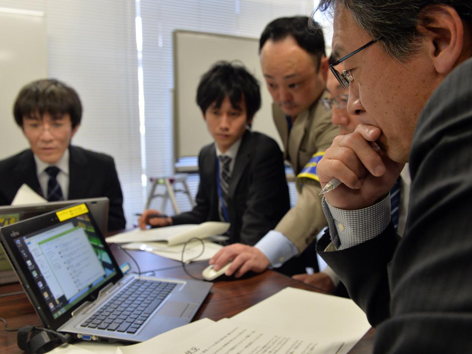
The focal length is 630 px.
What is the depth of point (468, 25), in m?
0.812
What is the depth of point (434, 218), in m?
0.716
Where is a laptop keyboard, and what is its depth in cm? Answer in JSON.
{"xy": [130, 306], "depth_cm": 109.4}
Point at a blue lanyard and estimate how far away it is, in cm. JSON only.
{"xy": [220, 192], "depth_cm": 178.5}
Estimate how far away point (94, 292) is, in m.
1.120
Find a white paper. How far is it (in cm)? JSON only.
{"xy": [171, 234], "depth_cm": 158.4}
